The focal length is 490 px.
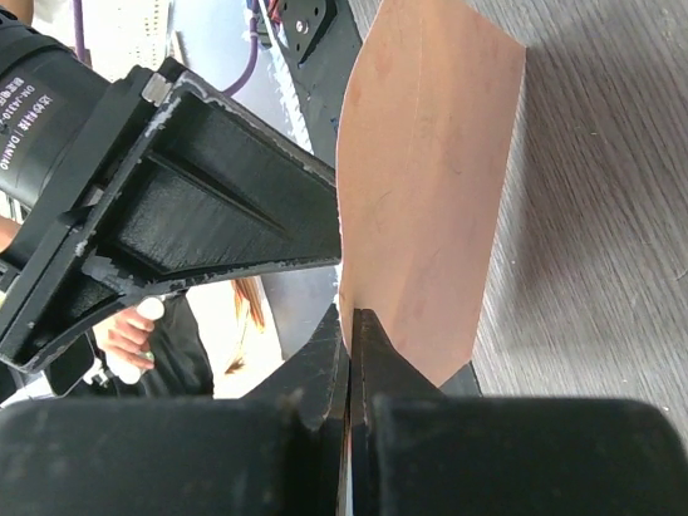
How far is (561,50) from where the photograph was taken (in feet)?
0.682

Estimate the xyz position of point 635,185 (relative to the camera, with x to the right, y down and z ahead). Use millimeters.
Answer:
(116, -29, 189)

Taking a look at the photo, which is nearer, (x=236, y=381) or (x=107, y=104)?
(x=107, y=104)

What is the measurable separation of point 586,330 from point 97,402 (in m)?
0.225

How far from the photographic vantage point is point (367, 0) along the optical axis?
0.324 metres

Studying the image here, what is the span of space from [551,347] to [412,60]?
16.1 cm

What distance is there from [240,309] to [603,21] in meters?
0.468

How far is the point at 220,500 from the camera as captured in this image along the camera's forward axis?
0.101 ft

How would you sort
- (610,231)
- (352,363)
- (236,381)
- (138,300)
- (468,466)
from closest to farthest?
(468,466)
(352,363)
(138,300)
(610,231)
(236,381)

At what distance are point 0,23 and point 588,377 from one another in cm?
27.2

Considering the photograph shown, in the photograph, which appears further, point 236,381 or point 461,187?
point 236,381

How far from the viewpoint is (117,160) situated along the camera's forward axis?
0.543 ft

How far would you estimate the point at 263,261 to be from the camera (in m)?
0.158

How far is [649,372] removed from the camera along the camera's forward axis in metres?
0.196

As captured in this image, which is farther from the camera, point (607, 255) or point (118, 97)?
point (607, 255)

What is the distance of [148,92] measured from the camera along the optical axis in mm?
157

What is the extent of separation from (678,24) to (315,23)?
0.861ft

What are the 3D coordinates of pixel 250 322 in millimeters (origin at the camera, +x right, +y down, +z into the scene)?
(-110, 76, 586)

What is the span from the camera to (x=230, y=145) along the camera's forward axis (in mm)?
148

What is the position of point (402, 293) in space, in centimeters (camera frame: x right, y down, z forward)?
(1.9, 1.1, 16.0)

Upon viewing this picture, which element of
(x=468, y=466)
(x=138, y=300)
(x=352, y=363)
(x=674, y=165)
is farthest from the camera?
(x=674, y=165)

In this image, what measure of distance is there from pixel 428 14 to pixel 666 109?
10.0 centimetres

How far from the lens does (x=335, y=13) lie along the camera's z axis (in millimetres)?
356
